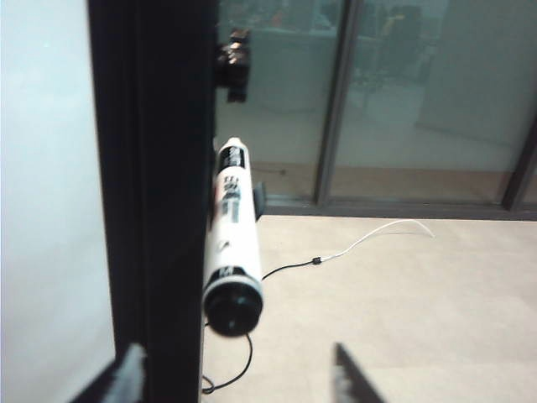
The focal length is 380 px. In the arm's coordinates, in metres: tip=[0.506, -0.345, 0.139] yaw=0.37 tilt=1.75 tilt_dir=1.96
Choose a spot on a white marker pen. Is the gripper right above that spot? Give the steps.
White marker pen: at (233, 243)
Spot straight below the gripper: (237, 348)
Offset right in the picture ≈ -0.005 m
Offset up in the picture ≈ 0.022 m
Picture right, in the arm's axes = (cos(yaw), sin(yaw)) = (cos(0.37), sin(0.37)) = (0.932, 0.362)
Picture up, in the arm's axes = (-sin(yaw), cos(yaw)) = (-0.362, 0.932)
Move = offset right × picture right + offset up × picture up = -0.005 × (0.932, 0.362) + 0.022 × (-0.362, 0.932) = (-0.013, 0.019) m
Target = tip + move = (0.506, -0.345) + (-0.013, 0.019) = (0.493, -0.326) m
Distance to move = √((-0.013)² + 0.019²) = 0.023 m
Lined up (within 0.02 m)? 0.023 ≥ 0.02, so no
